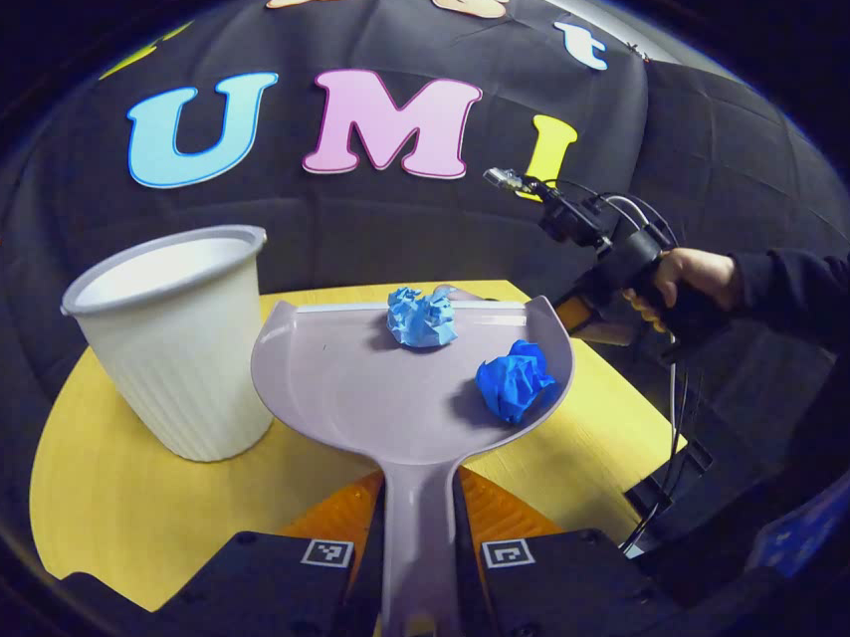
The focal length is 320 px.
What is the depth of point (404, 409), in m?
0.168
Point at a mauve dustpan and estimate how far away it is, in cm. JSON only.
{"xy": [378, 381], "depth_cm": 17.8}
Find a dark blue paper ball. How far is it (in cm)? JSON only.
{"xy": [516, 379], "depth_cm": 15.4}
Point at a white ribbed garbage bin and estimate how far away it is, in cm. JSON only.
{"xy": [179, 332], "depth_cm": 15.4}
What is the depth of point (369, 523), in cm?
9.3
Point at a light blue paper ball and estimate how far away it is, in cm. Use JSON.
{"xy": [420, 318], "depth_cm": 18.6}
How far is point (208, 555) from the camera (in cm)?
15.9
